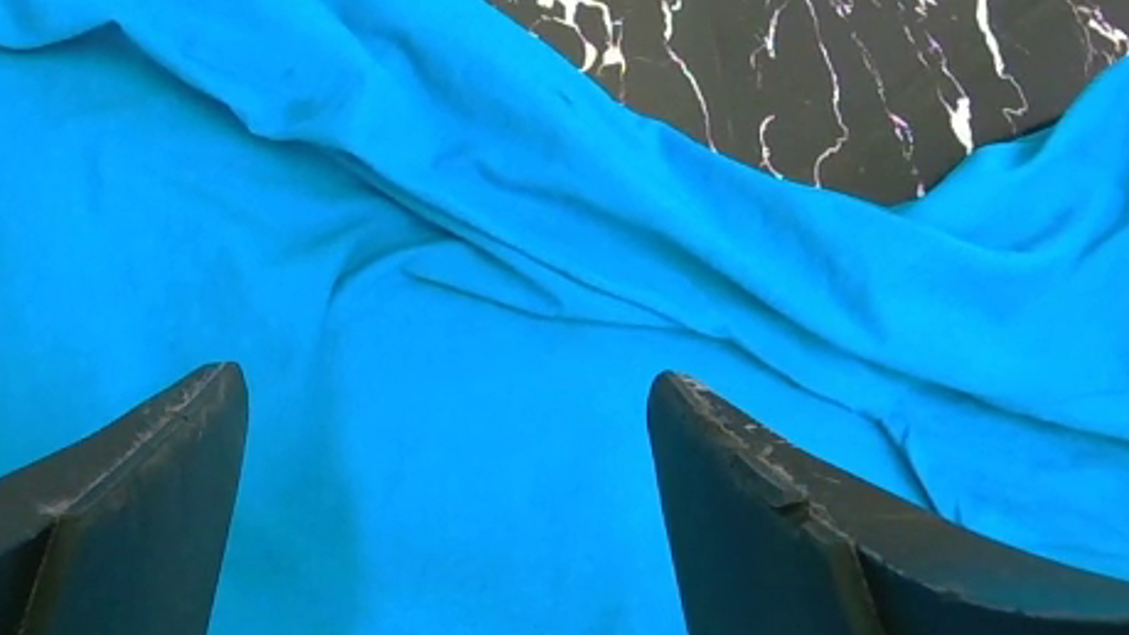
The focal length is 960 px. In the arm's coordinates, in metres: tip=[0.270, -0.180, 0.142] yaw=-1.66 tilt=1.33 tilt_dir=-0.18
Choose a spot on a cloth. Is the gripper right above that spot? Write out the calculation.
Cloth: at (114, 124)
Where the gripper would land: (291, 543)
Error right in the picture ~ -0.064 m
Error up in the picture ~ 0.118 m
Picture right, in the arm's axes = (cos(yaw), sin(yaw)) = (cos(-1.66), sin(-1.66)) = (-0.089, -0.996)
Picture up, in the arm's axes = (-sin(yaw), cos(yaw)) = (0.996, -0.089)
Move = error right * picture right + error up * picture up = -0.064 * (-0.089, -0.996) + 0.118 * (0.996, -0.089) = (0.123, 0.053) m
Target = tip + move = (0.270, -0.180) + (0.123, 0.053) = (0.393, -0.127) m
Length of the move = sqrt(0.123**2 + 0.053**2) = 0.134 m
Lined up (within 0.02 m)? 0.134 >= 0.02, so no
